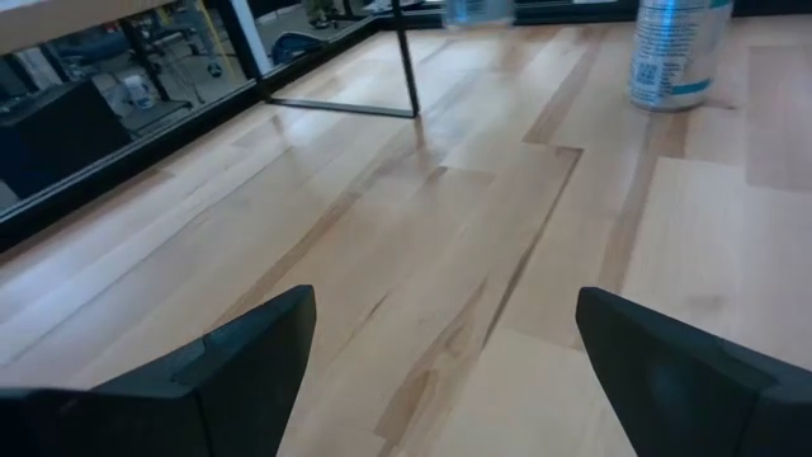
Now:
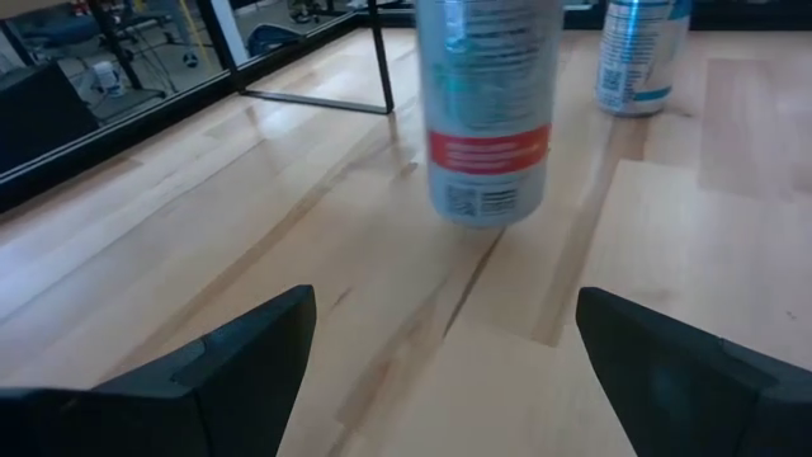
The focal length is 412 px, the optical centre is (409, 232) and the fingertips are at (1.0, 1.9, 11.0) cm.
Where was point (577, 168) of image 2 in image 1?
[614, 167]
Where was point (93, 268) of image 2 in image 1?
[130, 281]
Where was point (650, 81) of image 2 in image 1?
[688, 74]
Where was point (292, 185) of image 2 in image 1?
[321, 193]
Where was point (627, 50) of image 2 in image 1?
[663, 42]
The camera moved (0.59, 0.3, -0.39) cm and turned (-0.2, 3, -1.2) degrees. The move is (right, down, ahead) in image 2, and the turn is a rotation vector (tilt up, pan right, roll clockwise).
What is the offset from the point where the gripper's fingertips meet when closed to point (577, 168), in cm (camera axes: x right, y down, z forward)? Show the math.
Match in image 1: (614, 167)
Lens distortion: small
Corrected for the turn = (614, 167) rotated by (0.2, -3, 1.2) degrees = (589, 171)
Disparity in x = 589 − 577 = 12 px
Pixels from centre = 589 − 409 = 180 px
Depth = (focal length × move right − pixels from centre × move ahead) ÷ disparity = (412 × 0.59 − 180 × (-0.39)) ÷ 12 = (243.08 − (-70.2)) ÷ 12 = 313.28 ÷ 12 = 26.1 cm
Right of the camera = (x − centre x) × depth ÷ focal length = (577 − 409) × 26.1 ÷ 412 = 10.6 cm
Down from the camera = (y − centre y) × depth ÷ focal length = (168 − 232) × 26.1 ÷ 412 = -4.1 cm
From the fingertips = (right, down, depth) − fingertips = (10.6, -4.1, 26.1) − (1.0, 1.9, 11.0) = (9.6, -6.0, 15.1) cm
If I closed now, would that point be between the fingertips? no
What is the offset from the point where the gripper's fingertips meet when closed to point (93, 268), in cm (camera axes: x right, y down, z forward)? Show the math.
Match in image 1: (130, 281)
Lens distortion: small
Corrected for the turn = (130, 281) rotated by (0.2, -3, 1.2) degrees = (96, 275)
Disparity in y = 275 − 268 = 7 px, too small to triangulate
Estimated depth ≈ 25.0 cm
Right of the camera ≈ -19.5 cm
Down from the camera ≈ 2.2 cm
From the fingertips = (right, down, depth) − fingertips = (-19.5, 2.2, 25.0) − (1.0, 1.9, 11.0) = (-20.5, 0.3, 14.0) cm
If I closed now, would that point be between the fingertips? no
